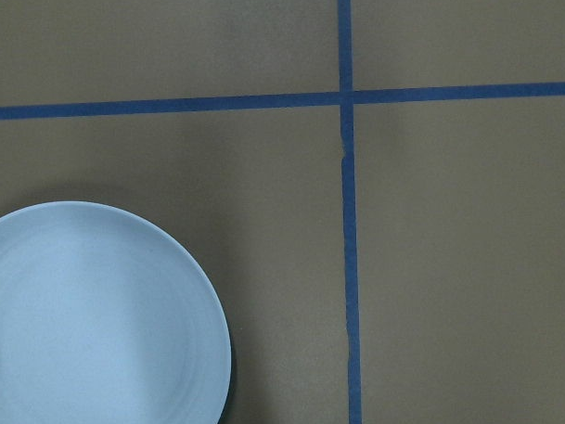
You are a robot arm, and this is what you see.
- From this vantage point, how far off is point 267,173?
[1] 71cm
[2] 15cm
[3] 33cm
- [3] 33cm
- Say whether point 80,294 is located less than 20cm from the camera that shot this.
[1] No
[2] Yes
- [1] No
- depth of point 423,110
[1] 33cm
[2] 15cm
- [1] 33cm
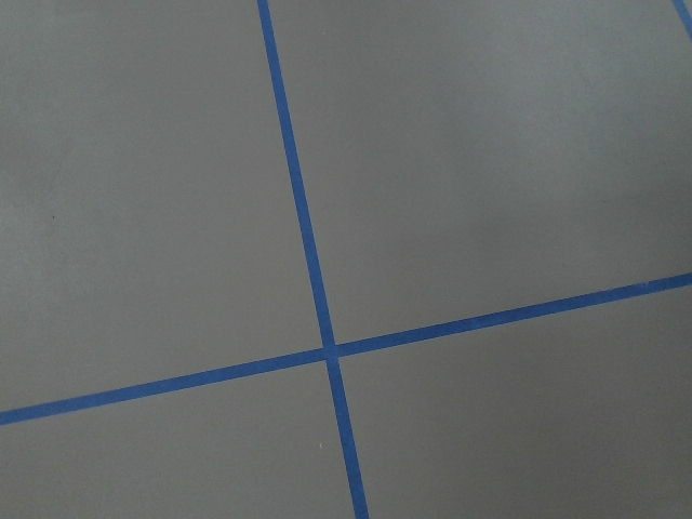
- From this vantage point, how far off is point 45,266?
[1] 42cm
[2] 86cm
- [1] 42cm
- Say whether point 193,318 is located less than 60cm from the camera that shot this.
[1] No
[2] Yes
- [2] Yes
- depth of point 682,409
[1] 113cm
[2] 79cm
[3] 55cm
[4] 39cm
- [4] 39cm
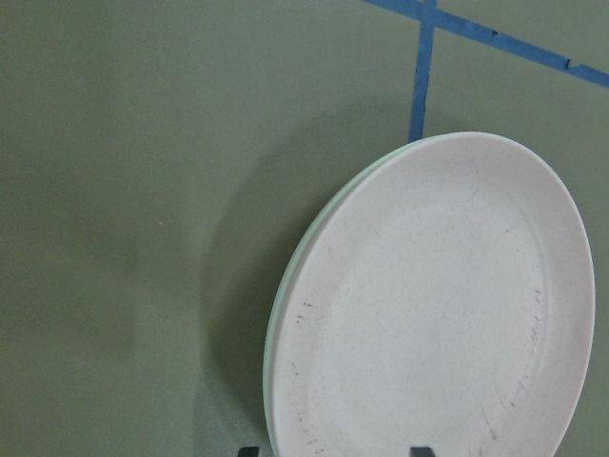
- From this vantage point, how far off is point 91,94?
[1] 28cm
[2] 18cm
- [2] 18cm
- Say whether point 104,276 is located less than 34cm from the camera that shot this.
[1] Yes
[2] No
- [1] Yes
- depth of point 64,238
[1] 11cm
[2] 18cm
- [2] 18cm
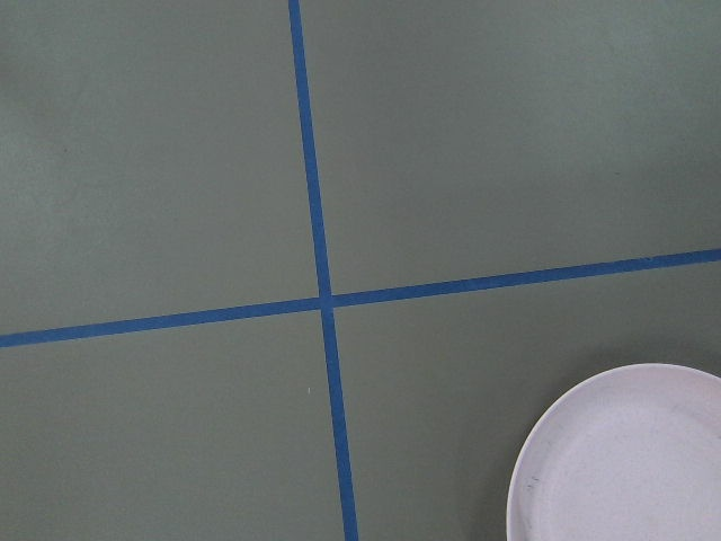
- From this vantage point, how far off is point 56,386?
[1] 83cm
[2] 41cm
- [2] 41cm
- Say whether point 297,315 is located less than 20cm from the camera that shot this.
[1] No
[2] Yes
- [1] No
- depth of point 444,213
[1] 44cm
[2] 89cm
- [1] 44cm
